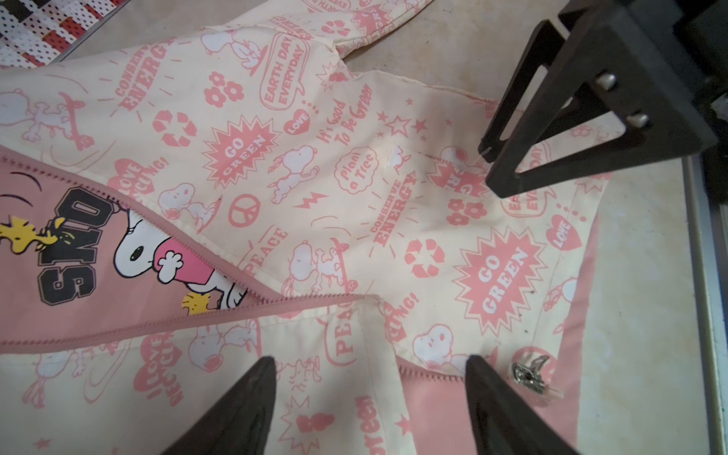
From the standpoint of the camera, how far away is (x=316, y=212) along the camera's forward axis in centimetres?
21.4

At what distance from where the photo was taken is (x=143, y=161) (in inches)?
8.70

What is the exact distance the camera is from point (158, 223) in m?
0.216

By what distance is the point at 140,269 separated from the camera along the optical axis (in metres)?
0.207

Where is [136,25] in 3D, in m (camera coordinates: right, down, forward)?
(-0.320, -0.258, 0.352)

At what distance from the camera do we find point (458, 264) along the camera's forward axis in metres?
0.191

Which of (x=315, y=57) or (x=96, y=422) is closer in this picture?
(x=96, y=422)

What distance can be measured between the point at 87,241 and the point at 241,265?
13.1cm

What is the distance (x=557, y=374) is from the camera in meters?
0.170

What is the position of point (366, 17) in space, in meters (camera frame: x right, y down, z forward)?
(-0.001, -0.228, 0.299)

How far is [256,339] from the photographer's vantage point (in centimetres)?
17.8

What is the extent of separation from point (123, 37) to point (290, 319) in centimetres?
43.6

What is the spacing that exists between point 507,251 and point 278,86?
0.855ft

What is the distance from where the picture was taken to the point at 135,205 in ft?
0.716

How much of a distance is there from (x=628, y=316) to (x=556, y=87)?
0.170m

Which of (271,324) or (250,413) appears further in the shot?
(271,324)

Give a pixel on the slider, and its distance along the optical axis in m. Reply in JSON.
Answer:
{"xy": [529, 374], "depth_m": 0.161}

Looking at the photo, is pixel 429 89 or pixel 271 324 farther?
pixel 429 89
